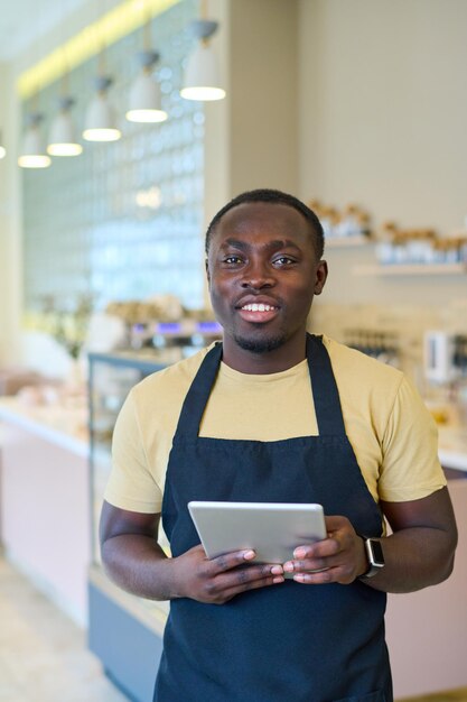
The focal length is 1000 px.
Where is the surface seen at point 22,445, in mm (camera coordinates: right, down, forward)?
(-1103, 496, 5246)

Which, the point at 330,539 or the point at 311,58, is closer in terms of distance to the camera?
the point at 330,539

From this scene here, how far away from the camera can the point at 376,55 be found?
573cm

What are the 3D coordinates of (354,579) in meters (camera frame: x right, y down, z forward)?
(0.17, 0.32, 1.39)

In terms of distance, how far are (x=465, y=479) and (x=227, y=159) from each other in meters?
3.29

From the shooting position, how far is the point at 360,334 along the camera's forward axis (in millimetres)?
5895

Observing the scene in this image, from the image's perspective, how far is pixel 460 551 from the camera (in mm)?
3182

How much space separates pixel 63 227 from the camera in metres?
9.04

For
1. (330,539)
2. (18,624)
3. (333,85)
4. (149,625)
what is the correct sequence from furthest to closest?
1. (333,85)
2. (18,624)
3. (149,625)
4. (330,539)

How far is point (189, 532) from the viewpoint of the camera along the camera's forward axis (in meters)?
1.49

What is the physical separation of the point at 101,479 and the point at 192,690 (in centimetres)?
247

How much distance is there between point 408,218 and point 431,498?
4.19 metres

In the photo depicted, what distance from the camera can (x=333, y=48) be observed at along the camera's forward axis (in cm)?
611

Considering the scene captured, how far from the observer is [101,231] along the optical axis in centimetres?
829

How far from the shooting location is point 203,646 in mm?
1499

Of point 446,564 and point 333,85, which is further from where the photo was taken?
point 333,85

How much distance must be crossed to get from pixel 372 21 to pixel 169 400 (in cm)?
473

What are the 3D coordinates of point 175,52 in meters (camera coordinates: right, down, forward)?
(-0.40, -2.06, 6.93)

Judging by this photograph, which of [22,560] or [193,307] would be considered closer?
[22,560]

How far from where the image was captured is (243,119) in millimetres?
6340

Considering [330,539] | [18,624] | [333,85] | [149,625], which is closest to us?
[330,539]

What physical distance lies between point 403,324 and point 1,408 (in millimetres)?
2311

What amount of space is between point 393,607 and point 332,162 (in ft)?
12.0
